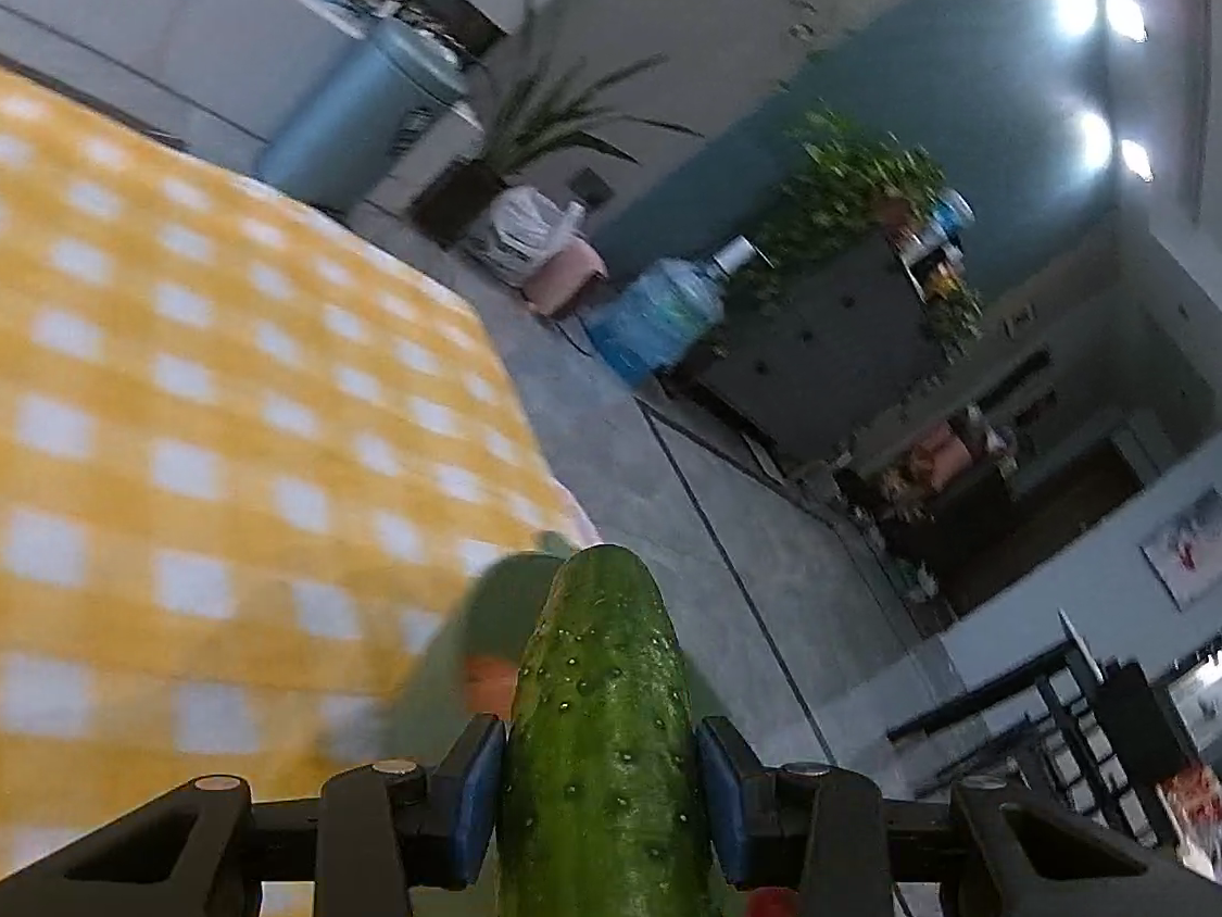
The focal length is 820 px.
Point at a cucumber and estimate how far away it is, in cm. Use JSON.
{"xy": [602, 819], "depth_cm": 11.0}
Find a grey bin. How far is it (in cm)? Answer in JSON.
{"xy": [336, 147], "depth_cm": 132.7}
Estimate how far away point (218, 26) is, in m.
1.150
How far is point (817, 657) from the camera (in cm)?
238.3
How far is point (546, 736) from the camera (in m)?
0.127
